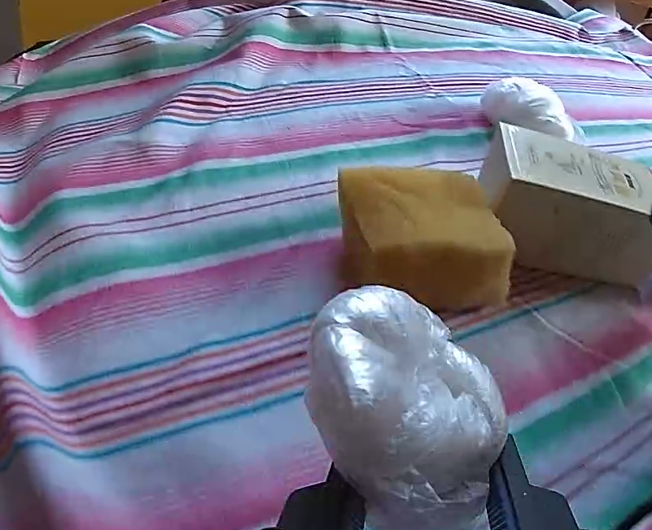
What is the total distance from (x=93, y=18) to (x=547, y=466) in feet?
2.907

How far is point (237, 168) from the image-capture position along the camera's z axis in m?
0.259

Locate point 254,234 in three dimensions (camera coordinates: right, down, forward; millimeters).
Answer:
(-33, -14, 229)

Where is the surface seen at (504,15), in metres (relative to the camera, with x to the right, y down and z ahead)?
(0.181, -0.281, 0.478)

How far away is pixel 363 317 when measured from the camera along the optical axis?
0.106 metres

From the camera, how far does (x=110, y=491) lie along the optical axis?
0.466ft

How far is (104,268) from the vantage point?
20.5 centimetres

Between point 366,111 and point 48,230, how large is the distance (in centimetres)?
20.2

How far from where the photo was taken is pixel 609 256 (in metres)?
0.221

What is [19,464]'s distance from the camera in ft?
0.444

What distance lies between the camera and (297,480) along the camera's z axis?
0.155 m

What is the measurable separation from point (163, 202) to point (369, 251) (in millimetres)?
111

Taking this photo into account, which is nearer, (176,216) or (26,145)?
(176,216)

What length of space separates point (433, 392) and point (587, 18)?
701 millimetres

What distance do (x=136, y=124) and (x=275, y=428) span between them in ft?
0.641

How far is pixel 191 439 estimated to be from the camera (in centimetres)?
16.1

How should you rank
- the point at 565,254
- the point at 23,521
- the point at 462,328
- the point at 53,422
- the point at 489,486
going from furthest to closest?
the point at 565,254, the point at 462,328, the point at 53,422, the point at 23,521, the point at 489,486

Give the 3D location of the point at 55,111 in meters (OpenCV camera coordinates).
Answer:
(-0.183, -0.104, 0.288)

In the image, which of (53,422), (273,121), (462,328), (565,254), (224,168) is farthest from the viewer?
(273,121)

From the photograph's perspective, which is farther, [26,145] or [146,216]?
[26,145]

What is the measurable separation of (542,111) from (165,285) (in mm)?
241

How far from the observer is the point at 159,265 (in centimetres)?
21.1

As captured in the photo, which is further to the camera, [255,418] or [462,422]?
[255,418]
